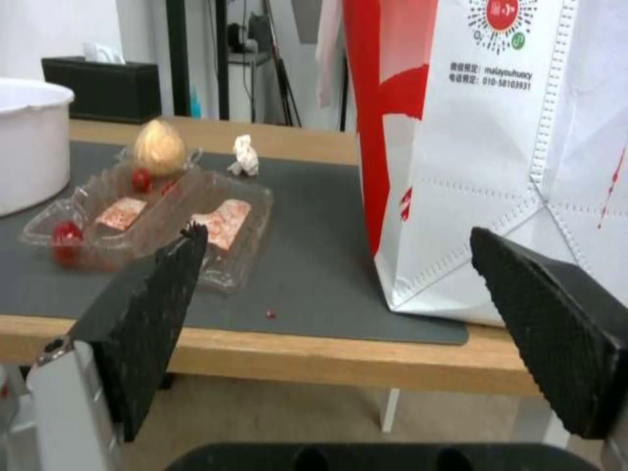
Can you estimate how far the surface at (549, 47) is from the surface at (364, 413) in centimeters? 111.9 centimeters
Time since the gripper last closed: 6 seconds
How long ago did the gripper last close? The gripper last closed 6 seconds ago.
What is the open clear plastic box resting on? The open clear plastic box is resting on the dark grey mat.
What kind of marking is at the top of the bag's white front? A round red code with dots radiating outward
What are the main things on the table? White container, clear plastic box, crumpled tissue, paper bag, tissue box, dark mat
